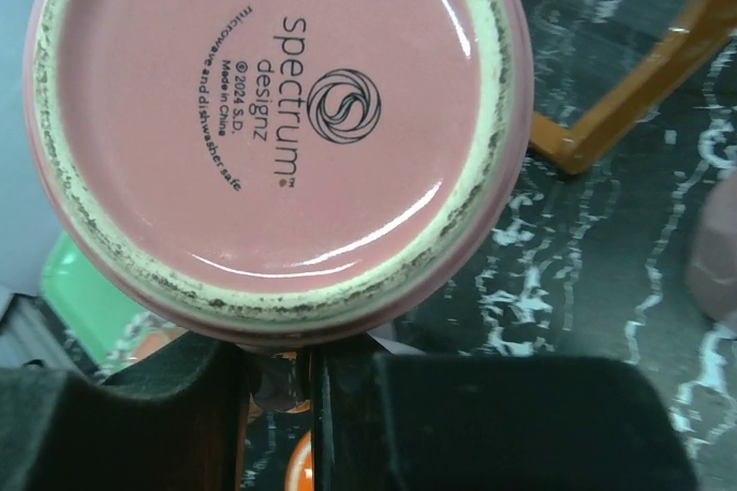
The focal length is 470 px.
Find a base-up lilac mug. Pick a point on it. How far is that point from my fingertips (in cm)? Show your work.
Where the fingertips would meet: at (280, 293), depth: about 14.9 cm
Base-up lilac mug: at (277, 120), depth: about 8.2 cm
Forward = object depth - fingertip depth = 8.2 - 14.9 = -6.7 cm
Right of the fingertips: about 0.3 cm
Down from the fingertips: about -3.8 cm
Straight-line distance = sqrt(forward^2 + right^2 + down^2) = sqrt((-6.7)^2 + 0.3^2 + (-3.8)^2) = 7.7 cm
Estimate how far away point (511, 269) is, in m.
0.33
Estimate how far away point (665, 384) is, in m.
0.26
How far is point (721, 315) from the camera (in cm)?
24.4
